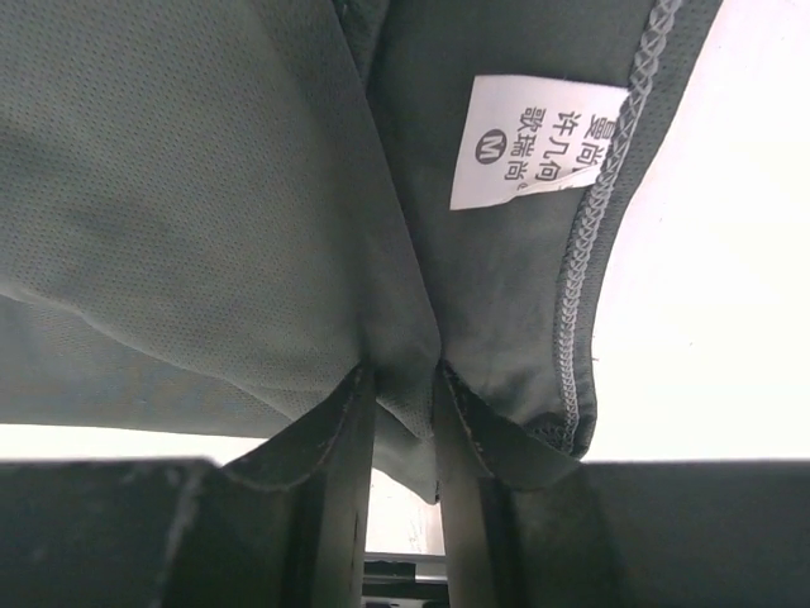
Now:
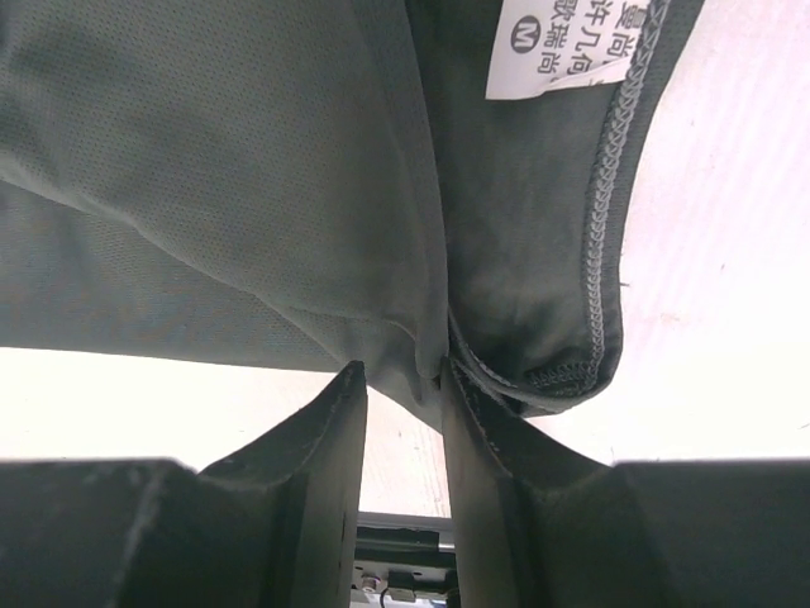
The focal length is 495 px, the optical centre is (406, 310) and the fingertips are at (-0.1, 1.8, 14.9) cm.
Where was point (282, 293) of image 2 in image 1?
[248, 373]
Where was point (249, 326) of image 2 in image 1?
[212, 402]
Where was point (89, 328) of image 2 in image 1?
[38, 402]
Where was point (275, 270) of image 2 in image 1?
[238, 353]
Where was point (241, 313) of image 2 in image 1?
[205, 388]
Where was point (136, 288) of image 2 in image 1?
[87, 364]
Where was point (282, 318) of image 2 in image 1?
[250, 395]
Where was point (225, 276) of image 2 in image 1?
[185, 363]
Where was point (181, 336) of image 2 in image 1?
[141, 408]
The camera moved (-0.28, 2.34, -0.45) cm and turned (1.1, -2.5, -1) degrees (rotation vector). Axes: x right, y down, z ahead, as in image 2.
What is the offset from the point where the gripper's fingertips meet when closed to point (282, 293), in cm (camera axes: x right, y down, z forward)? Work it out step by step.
Match in image 1: (248, 373)
Lens distortion: small
With the camera's turn undone = (248, 373) rotated by (-1.1, 2.5, 1) degrees = (270, 379)
Parallax in y = 379 − 293 = 86 px
Pixels from centre = 379 − 310 = 69 px
Depth = (focal length × move down − pixels from centre × move ahead) ÷ parallax = (495 × 2.34 − 69 × (-0.45)) ÷ 86 = (1158.3 − (-31.05)) ÷ 86 = 1189.35 ÷ 86 = 13.8 cm
Right of the camera = (x − centre x) × depth ÷ focal length = (282 − 406) × 13.8 ÷ 495 = -3.5 cm
Down from the camera = (y − centre y) × depth ÷ focal length = (293 − 310) × 13.8 ÷ 495 = -0.5 cm
Offset = (right, down, depth) − fingertips = (-3.5, -0.5, 13.8) − (-0.1, 1.8, 14.9) = (-3.4, -2.3, -1.1) cm
Between the fingers? no
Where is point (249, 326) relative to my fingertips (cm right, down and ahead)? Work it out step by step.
Match in image 1: (212, 402)
Lens distortion: small
With the camera's turn undone = (212, 402) rotated by (-1.1, 2.5, 1) degrees = (234, 407)
Parallax in y = 407 − 326 = 81 px
Pixels from centre = 407 − 310 = 97 px
Depth = (focal length × move down − pixels from centre × move ahead) ÷ parallax = (495 × 2.34 − 97 × (-0.45)) ÷ 81 = (1158.3 − (-43.65)) ÷ 81 = 1201.95 ÷ 81 = 14.8 cm
Right of the camera = (x − centre x) × depth ÷ focal length = (249 − 406) × 14.8 ÷ 495 = -4.7 cm
Down from the camera = (y − centre y) × depth ÷ focal length = (326 − 310) × 14.8 ÷ 495 = 0.5 cm
Offset = (right, down, depth) − fingertips = (-4.7, 0.5, 14.8) − (-0.1, 1.8, 14.9) = (-4.6, -1.3, -0.1) cm
Between the fingers? maybe
